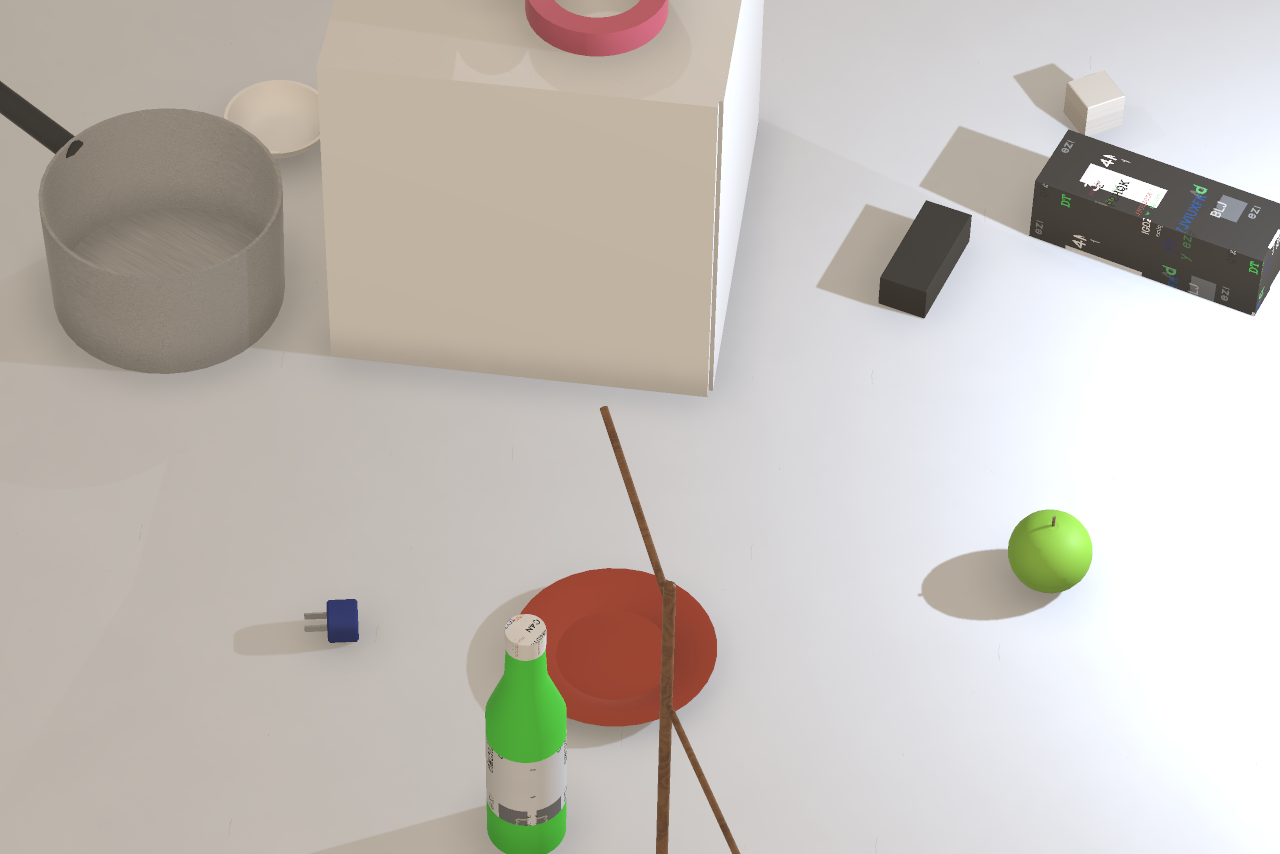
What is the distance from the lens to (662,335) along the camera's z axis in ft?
12.27

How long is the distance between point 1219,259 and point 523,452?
0.61 meters

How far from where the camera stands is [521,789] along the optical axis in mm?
3398

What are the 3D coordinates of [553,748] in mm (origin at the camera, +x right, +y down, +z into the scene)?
(-64, 236, 3376)

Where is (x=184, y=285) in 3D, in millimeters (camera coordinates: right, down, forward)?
(-368, -114, 3718)

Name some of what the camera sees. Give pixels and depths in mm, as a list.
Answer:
- block (1094, 104): 3976 mm
- bottle (526, 747): 3362 mm

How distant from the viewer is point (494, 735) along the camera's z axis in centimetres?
336.8

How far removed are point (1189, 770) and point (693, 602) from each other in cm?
40.9

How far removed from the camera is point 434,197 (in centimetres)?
365.8

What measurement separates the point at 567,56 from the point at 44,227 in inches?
18.85

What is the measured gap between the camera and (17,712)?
3548 mm

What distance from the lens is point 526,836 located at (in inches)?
135.43

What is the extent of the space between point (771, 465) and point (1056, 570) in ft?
0.88

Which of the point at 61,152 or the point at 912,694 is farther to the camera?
the point at 61,152

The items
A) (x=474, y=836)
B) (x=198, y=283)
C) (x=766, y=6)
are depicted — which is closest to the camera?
(x=474, y=836)

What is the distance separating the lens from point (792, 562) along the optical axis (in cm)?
366.4

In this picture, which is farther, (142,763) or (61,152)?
(61,152)

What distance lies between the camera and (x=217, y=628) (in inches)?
142.07
